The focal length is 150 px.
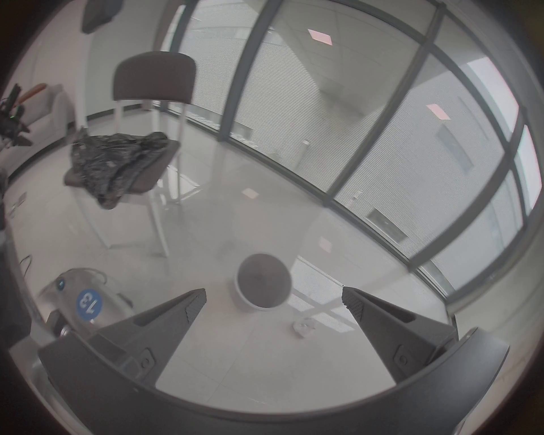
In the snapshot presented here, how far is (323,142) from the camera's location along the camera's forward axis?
4.194ft

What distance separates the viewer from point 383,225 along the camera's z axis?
1360 millimetres

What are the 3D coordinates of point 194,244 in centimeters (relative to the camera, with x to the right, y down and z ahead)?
(-40.9, 14.4, 71.9)

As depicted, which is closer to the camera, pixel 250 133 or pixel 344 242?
pixel 344 242

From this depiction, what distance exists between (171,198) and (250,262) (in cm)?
68.9

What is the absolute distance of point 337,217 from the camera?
56.26 inches

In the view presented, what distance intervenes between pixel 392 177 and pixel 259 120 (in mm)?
1479

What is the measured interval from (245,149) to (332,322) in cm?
180.3

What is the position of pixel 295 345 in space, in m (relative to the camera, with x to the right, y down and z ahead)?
(0.115, 0.610, 0.554)

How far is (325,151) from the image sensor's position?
4.320ft

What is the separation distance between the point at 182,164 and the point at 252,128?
884mm

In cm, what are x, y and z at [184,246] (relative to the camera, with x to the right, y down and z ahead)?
(-44.9, 14.8, 69.0)

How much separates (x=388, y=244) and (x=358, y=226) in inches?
17.43

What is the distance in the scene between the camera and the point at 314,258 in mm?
957

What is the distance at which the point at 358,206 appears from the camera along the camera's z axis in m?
1.397

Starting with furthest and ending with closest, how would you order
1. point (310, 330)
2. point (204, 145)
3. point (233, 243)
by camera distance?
point (204, 145)
point (233, 243)
point (310, 330)

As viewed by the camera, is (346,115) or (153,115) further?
(153,115)

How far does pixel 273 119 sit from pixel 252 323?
1712mm

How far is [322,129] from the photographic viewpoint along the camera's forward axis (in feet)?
3.996

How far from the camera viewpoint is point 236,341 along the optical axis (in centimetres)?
50.0

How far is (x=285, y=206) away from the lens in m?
1.231

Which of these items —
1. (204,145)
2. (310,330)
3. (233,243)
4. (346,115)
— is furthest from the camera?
(204,145)
